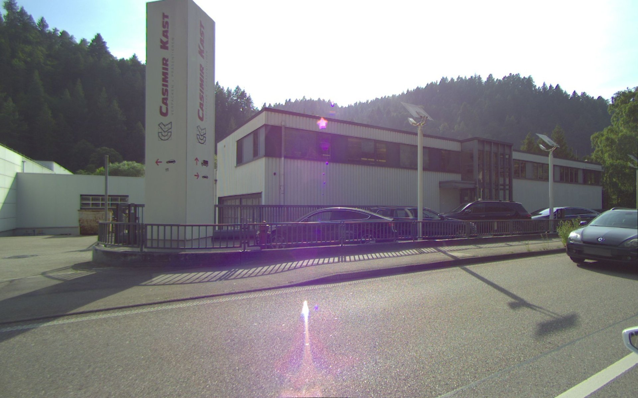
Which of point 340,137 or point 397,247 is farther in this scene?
point 340,137

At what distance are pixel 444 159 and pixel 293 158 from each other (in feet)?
44.9

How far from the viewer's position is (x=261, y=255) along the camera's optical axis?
297 inches

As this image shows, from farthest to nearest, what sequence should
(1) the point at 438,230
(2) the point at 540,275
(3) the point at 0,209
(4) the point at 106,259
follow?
(3) the point at 0,209, (1) the point at 438,230, (4) the point at 106,259, (2) the point at 540,275

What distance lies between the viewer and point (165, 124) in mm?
7854

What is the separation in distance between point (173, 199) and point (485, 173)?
26.0 m

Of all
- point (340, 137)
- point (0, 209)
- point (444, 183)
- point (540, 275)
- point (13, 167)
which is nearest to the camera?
point (540, 275)

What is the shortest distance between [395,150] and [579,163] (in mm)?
26565

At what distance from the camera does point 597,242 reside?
862 centimetres

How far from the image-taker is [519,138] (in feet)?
164

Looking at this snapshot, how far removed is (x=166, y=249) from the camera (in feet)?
24.6

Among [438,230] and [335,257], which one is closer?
[335,257]

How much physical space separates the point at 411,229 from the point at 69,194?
4285cm

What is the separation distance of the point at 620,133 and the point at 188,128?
161 ft

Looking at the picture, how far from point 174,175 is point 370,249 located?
5.36 meters

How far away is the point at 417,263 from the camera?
7412mm

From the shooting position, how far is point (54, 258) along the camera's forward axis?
27.0ft

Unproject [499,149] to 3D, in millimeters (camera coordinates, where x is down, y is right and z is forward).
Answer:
(-3822, 13739, 25206)

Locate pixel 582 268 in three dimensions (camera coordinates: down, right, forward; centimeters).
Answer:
(149, 608, 761)

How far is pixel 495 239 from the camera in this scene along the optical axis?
39.0 feet

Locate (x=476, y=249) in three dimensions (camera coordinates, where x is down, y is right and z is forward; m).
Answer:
(1.32, 4.40, 9.27)

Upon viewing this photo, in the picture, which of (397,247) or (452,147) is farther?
(452,147)

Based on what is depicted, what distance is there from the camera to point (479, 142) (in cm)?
2384
